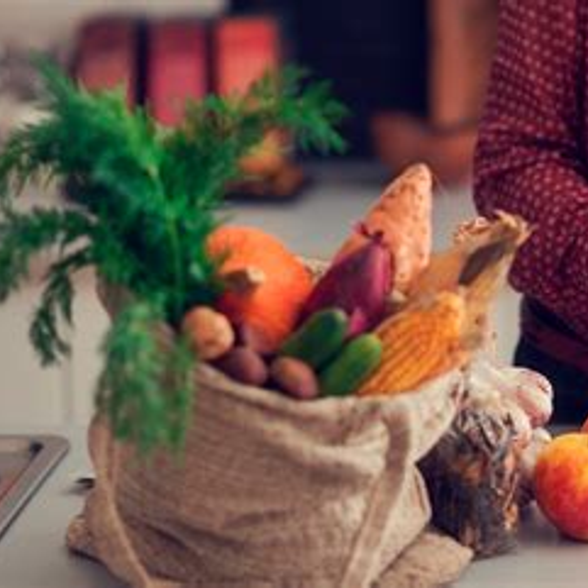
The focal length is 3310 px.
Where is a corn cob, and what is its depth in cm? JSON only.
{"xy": [418, 345], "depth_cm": 218.3}
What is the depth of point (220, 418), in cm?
214.3
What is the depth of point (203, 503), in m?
2.181
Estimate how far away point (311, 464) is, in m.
2.153
